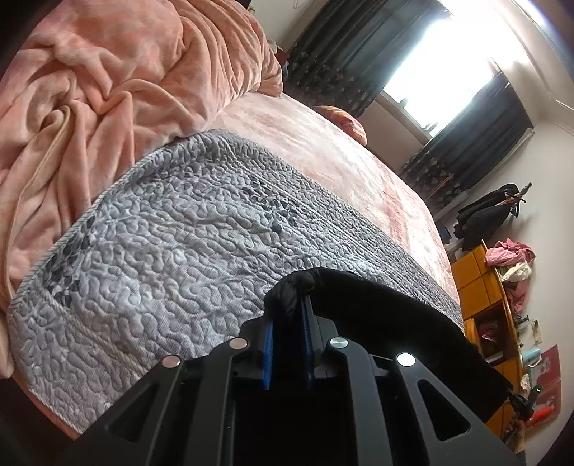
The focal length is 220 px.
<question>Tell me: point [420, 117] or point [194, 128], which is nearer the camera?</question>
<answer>point [194, 128]</answer>
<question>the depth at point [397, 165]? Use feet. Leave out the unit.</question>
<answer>9.4</answer>
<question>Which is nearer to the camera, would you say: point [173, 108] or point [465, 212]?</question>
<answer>point [173, 108]</answer>
